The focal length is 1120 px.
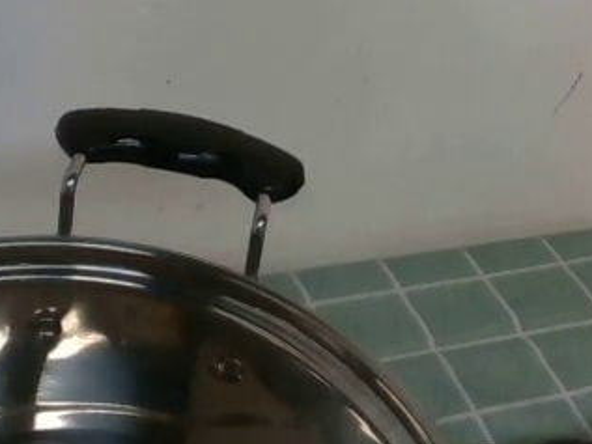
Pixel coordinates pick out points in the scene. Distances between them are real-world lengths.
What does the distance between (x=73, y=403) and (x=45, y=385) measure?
1.3 cm

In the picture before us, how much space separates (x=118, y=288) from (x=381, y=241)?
27.1 cm

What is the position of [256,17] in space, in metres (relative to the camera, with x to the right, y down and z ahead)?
(-0.018, -0.092, 0.501)

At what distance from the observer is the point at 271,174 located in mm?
404

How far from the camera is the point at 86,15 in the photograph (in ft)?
1.532

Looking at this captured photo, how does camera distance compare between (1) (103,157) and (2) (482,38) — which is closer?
(1) (103,157)

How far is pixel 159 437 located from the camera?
1.391 feet

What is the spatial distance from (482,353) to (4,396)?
0.895 feet

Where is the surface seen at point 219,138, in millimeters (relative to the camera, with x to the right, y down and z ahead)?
(-28, -30, 410)

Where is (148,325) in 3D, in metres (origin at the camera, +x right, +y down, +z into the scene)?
(-0.052, 0.036, 0.401)

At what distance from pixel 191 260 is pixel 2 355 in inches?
2.93

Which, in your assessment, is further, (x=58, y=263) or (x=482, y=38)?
(x=482, y=38)

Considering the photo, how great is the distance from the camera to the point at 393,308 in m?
0.614

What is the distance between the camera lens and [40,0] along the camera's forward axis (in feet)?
1.490

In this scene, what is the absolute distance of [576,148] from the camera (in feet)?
2.161

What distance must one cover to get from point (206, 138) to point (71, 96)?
107 mm

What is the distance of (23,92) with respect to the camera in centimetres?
48.0

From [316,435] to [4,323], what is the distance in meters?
0.115

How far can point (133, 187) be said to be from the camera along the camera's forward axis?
0.549 meters

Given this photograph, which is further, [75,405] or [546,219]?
[546,219]

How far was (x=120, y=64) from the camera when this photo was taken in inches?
19.24
